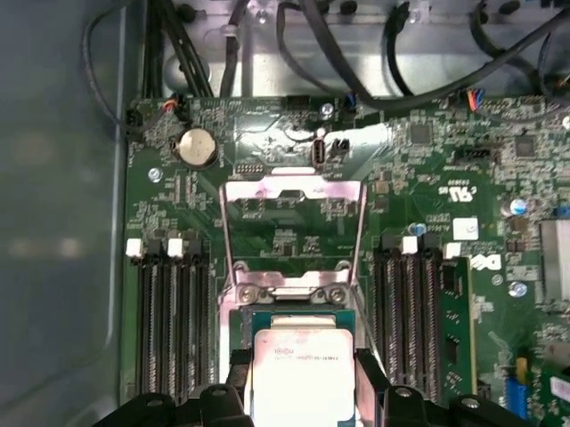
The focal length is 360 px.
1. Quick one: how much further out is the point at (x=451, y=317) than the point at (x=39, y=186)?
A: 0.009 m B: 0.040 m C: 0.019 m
B
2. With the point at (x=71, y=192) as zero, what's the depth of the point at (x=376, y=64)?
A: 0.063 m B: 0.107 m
A
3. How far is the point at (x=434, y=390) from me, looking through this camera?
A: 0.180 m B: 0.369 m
A
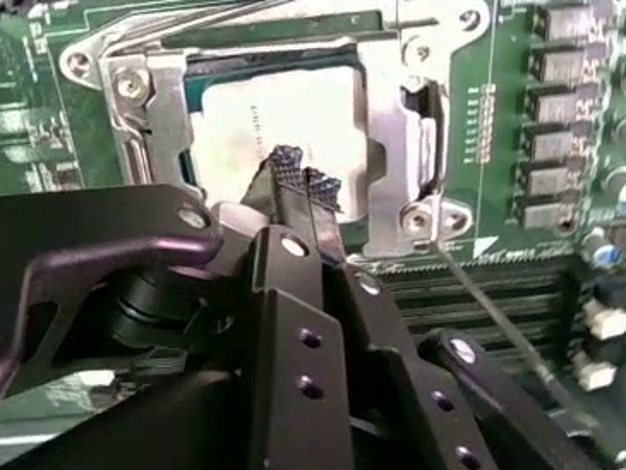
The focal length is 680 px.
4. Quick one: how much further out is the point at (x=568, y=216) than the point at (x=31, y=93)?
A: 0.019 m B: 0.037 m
B
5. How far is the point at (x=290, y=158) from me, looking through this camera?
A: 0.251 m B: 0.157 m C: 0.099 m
B
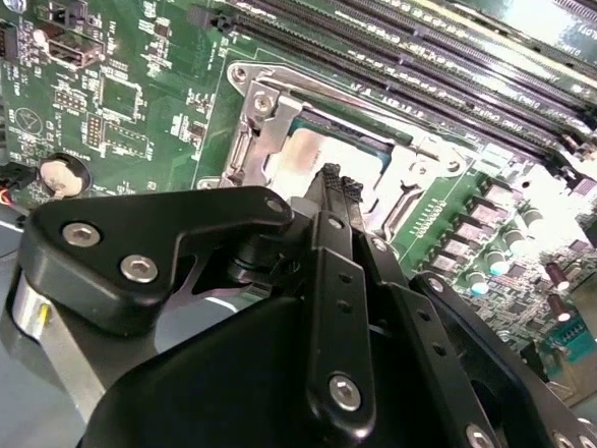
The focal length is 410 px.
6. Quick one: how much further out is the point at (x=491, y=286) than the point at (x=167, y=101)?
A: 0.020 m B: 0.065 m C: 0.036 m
C
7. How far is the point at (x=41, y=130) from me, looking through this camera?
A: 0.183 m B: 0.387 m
A
